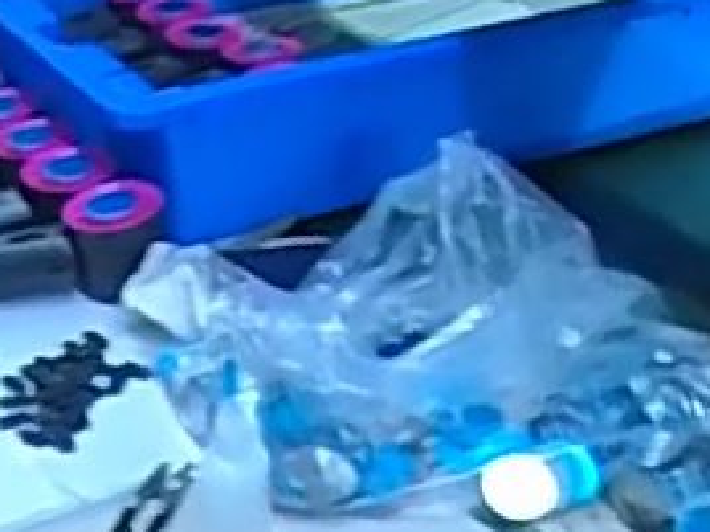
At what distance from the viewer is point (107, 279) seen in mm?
886

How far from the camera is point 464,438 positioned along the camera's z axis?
2.428ft

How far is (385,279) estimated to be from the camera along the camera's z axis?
84.8 cm

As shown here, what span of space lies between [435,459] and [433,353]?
0.163 ft

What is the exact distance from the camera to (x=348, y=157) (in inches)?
38.93

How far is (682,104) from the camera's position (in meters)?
1.121

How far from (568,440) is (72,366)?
26.9 centimetres

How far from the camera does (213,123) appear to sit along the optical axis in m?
0.921

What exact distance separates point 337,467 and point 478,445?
0.215 ft

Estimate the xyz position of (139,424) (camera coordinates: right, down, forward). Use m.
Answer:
(-0.109, 0.081, 0.790)

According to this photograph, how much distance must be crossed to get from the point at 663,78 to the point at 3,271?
1.575ft

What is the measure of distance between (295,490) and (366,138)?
1.085ft

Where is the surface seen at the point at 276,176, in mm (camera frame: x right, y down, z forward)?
(-48, -56, 966)

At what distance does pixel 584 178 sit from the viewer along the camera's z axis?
1093 millimetres

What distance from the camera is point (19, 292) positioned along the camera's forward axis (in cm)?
89.1

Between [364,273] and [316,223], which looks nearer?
[364,273]

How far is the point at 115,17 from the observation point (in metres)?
1.199

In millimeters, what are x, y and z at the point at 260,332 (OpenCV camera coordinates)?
(-46, 33, 773)

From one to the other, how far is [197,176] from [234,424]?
12.57 inches

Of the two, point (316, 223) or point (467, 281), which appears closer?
point (467, 281)
